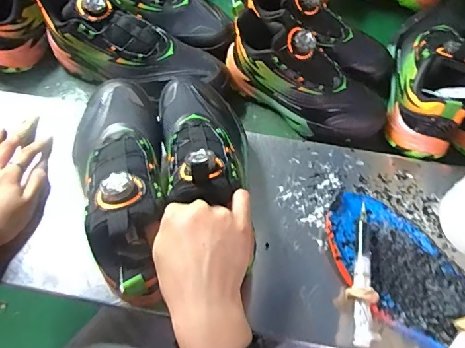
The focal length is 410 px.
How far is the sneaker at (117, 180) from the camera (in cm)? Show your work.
Edges: (117, 80), (123, 301)
Actual size across the line of sight: about 22.4 cm
Size in the image = sqrt((123 - 117)^2 + (301 - 80)^2) = 221 px
Depth = focal length * actual size / size in the image = 410 * 22.4 / 221 = 41.6 cm
